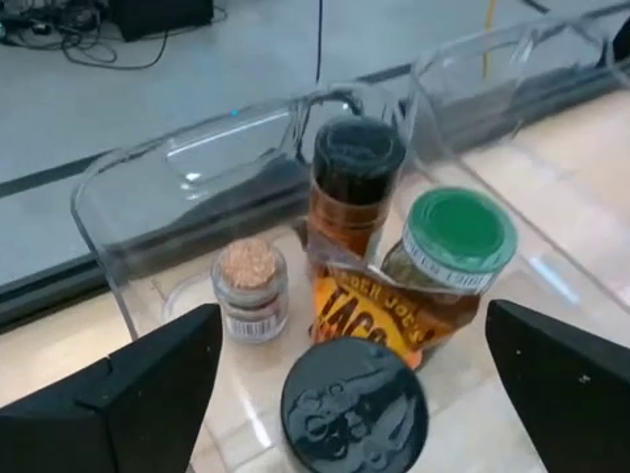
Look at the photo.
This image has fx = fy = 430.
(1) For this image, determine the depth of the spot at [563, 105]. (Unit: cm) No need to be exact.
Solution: approximately 41 cm
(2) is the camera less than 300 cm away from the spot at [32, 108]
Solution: yep
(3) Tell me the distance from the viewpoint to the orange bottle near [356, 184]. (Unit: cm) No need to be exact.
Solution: approximately 20 cm
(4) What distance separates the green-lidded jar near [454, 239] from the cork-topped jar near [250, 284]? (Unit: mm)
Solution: approximately 101 mm
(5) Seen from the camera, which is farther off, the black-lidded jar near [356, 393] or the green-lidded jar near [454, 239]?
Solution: the green-lidded jar
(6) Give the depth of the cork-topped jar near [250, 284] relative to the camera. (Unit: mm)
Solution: approximately 212 mm
